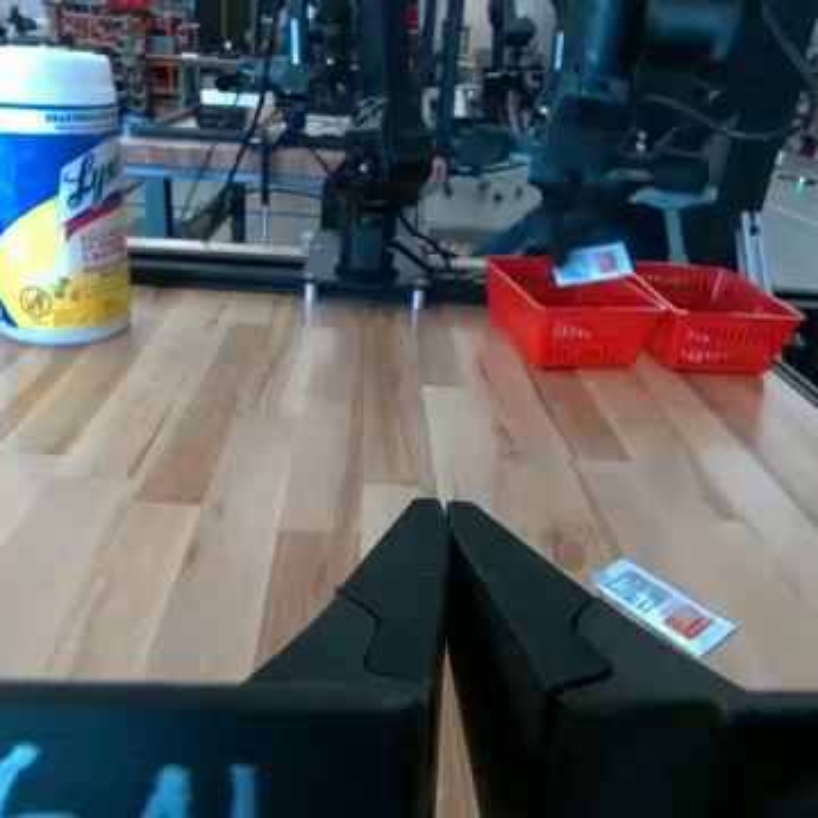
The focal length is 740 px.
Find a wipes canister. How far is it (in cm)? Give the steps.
Pixel: (35, 92)
Edge pixels: (33, 48), (58, 342)
Apparent size = √((58 - 33)² + (342 - 48)²) = 295 px
Actual size ≈ 21.0 cm
Depth = focal length · actual size / apparent size = 740 · 21.0 / 295 = 52.7 cm
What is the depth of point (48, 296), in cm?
56.6
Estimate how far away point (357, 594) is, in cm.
7.4
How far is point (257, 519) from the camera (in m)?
0.399
